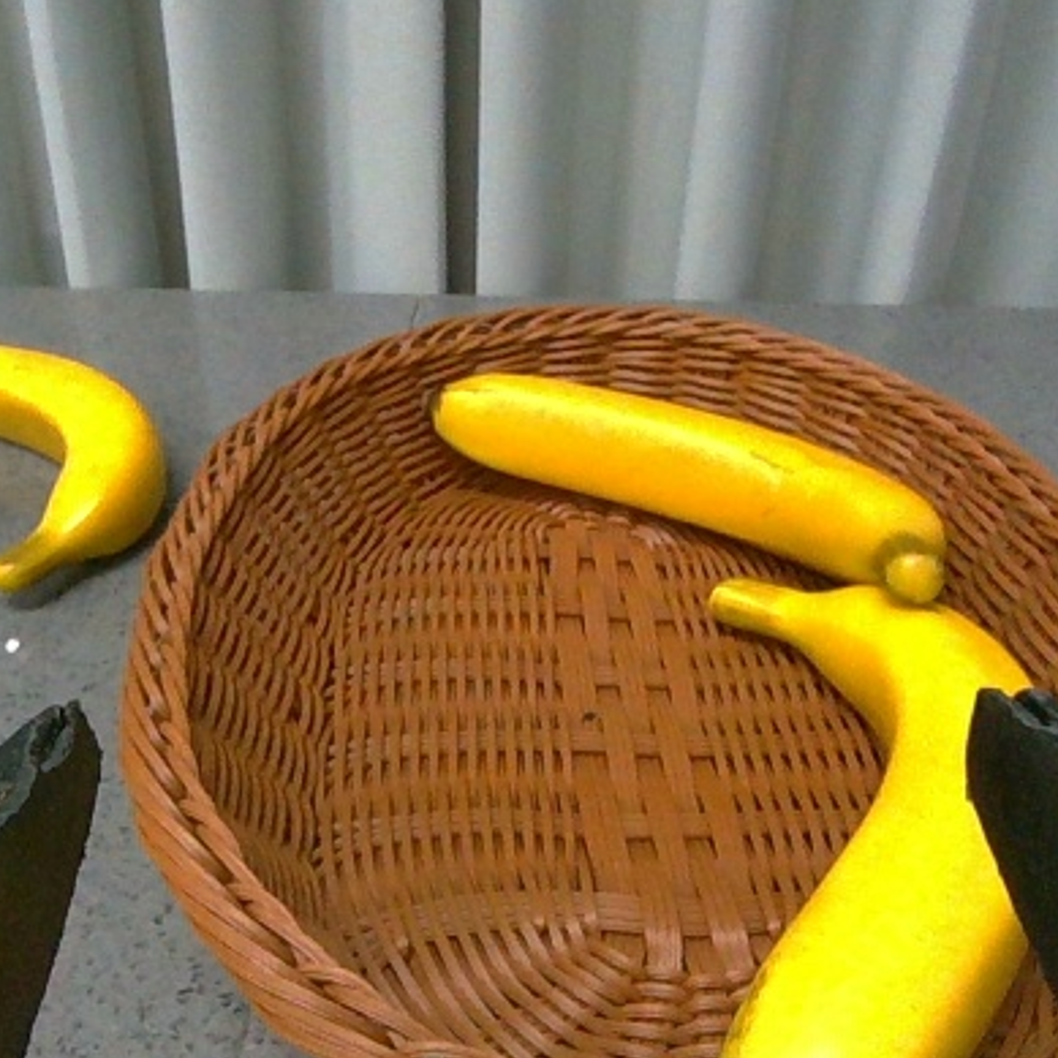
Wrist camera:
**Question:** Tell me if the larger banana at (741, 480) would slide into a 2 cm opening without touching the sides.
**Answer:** No.

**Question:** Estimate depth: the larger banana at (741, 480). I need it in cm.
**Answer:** Approx. 36.1 cm.

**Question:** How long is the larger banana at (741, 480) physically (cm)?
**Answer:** Approx. 17.5 cm.

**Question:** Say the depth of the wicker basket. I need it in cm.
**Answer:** Approx. 28.2 cm.

